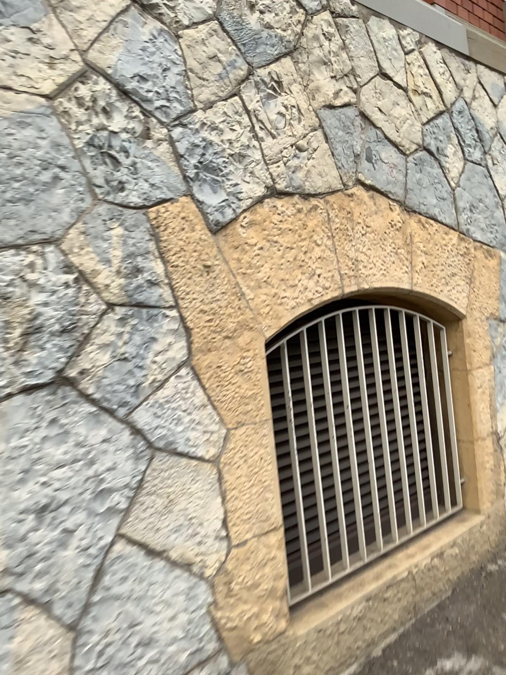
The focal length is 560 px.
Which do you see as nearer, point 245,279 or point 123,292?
point 123,292

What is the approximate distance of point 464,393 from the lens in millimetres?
2746

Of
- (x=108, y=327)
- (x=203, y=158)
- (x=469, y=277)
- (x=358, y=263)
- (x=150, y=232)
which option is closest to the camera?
(x=108, y=327)

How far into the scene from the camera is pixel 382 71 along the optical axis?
240cm

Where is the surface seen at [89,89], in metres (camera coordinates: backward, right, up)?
(-1.49, -0.43, 0.64)

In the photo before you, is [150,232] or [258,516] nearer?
[150,232]

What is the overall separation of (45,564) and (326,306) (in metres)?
1.37

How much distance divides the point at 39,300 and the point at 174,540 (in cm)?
75

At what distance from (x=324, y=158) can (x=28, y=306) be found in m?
1.26

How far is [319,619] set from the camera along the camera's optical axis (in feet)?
6.48

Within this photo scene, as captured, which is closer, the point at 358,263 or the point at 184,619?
the point at 184,619

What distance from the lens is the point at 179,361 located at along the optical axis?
1.62 meters

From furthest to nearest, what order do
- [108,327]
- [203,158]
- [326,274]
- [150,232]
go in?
[326,274]
[203,158]
[150,232]
[108,327]

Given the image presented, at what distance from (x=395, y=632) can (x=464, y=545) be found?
0.62m

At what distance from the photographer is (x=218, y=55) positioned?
1799 mm

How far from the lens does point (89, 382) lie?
144cm

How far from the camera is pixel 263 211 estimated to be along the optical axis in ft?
6.22

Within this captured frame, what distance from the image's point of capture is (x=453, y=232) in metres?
2.70

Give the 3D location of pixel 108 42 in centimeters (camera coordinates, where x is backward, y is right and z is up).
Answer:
(-153, -39, 79)

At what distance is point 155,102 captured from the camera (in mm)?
1623

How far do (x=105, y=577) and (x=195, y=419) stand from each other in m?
0.47

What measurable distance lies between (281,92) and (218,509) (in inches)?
56.5

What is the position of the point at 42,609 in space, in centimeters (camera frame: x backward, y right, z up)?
(-133, -50, -66)
